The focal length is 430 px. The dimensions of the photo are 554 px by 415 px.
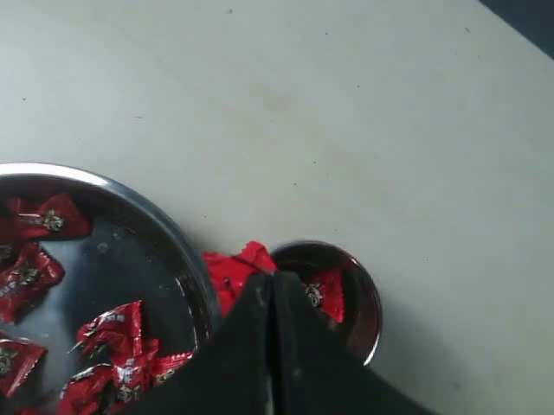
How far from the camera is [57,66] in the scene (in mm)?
293

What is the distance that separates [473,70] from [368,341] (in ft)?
0.71

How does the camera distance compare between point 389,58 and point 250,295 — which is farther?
point 389,58

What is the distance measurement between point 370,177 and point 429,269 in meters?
0.07

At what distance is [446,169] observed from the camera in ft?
0.96

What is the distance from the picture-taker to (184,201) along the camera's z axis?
0.28m

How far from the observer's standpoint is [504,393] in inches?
10.33

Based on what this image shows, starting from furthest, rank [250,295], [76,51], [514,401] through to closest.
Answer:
[76,51] > [514,401] > [250,295]

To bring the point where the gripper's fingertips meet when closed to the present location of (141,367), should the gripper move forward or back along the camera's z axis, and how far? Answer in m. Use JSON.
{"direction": "forward", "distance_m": 0.116}

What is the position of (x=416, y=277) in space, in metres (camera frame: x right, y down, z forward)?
(0.091, 0.056, 0.275)

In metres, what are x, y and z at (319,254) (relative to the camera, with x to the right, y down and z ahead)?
(0.022, 0.033, 0.216)

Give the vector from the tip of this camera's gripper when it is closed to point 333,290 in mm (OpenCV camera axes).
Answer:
(31, 20, 102)

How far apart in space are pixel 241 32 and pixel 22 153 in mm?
167

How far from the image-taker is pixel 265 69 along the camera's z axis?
30.1 cm

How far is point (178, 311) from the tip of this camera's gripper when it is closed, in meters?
0.15

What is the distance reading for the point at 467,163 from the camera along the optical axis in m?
0.29

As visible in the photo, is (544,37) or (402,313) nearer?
(402,313)

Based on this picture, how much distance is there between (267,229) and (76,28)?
0.19m

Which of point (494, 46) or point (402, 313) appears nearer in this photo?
point (402, 313)

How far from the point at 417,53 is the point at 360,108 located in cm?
6.1

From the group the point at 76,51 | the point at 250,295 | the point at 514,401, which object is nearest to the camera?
the point at 250,295

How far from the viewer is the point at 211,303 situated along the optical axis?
0.730 ft

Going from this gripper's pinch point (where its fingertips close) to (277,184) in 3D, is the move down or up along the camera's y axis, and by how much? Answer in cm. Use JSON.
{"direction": "up", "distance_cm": 3.5}

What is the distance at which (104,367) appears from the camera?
0.24m

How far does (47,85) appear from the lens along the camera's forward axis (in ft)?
0.95

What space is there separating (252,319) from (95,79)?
0.26 metres

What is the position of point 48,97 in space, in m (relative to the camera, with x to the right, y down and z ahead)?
(-0.152, -0.062, 0.288)
